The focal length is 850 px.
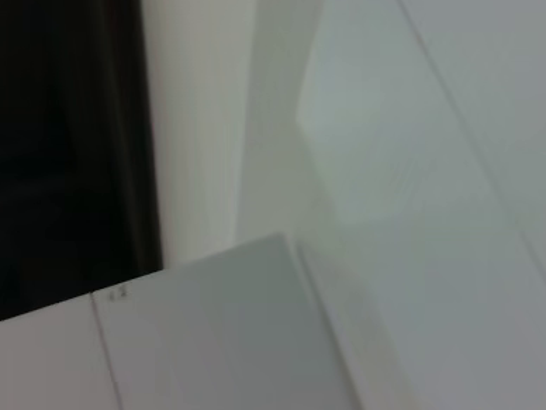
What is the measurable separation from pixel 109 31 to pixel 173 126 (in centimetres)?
38.1

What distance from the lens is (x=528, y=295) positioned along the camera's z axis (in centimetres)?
72.9

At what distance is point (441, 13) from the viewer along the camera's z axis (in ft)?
2.440

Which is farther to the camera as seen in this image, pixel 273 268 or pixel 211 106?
pixel 211 106

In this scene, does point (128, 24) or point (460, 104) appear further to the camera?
point (128, 24)

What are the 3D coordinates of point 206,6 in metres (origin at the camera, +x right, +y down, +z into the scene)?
(-0.132, -0.395, 1.710)

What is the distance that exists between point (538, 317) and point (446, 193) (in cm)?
16.0

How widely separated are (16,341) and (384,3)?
981 mm

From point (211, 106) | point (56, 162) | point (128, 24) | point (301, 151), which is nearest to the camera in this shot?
point (301, 151)

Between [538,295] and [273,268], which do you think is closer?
[538,295]

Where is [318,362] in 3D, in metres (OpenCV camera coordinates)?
(0.081, 0.277, 1.501)

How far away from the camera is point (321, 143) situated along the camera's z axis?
1.135 m

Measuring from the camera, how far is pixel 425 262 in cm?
91.4

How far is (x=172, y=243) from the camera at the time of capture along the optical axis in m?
3.304

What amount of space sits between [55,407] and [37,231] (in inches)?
106.94

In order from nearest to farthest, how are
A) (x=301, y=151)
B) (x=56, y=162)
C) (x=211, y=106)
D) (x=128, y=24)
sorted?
(x=301, y=151), (x=211, y=106), (x=128, y=24), (x=56, y=162)

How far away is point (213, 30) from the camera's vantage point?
1.697 metres

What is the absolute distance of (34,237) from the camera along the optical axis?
4.108 m

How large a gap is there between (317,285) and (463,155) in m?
0.763

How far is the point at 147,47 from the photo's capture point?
264.8 centimetres

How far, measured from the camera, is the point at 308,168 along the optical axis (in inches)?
53.34

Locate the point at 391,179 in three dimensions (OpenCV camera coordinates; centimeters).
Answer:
(13.3, -2.8, 94.3)

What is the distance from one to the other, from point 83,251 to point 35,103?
3.254 ft
